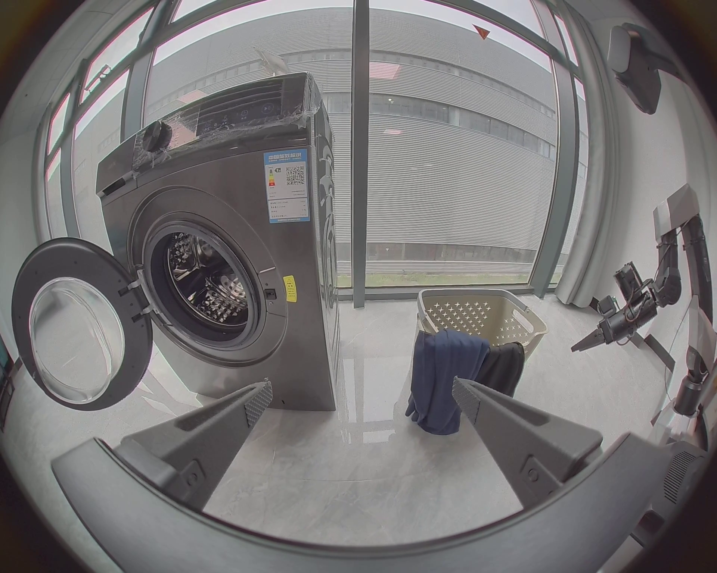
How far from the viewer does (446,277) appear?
1286 millimetres

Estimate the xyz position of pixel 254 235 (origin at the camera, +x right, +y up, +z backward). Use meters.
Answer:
(-0.177, 0.086, -0.302)

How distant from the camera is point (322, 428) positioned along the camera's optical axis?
53.3 cm

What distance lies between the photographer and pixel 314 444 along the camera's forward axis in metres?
0.482

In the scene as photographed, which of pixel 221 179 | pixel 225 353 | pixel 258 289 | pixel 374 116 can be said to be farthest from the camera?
pixel 374 116

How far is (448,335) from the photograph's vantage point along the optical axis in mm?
397

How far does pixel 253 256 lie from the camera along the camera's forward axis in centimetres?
32.4

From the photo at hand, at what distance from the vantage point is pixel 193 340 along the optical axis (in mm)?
421

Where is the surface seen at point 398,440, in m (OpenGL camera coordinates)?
(0.124, -0.477, -0.496)

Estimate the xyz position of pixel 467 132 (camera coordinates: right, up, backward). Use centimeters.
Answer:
(62.5, 88.1, -84.2)

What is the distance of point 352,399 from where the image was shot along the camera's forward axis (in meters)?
0.633

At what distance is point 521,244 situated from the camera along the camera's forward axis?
3.924ft

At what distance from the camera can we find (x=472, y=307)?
0.647 m

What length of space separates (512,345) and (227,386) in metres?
0.844

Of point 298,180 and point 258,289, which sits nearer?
point 298,180

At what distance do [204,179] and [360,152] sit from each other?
2.367ft

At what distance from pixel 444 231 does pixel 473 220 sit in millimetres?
222

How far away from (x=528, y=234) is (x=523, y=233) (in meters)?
0.067

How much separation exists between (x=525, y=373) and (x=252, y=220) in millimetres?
1122

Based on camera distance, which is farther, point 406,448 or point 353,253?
point 353,253

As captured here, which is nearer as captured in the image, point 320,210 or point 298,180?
point 298,180

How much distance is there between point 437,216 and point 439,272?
37.8 centimetres

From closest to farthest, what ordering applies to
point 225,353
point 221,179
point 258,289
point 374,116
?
point 221,179 → point 258,289 → point 225,353 → point 374,116
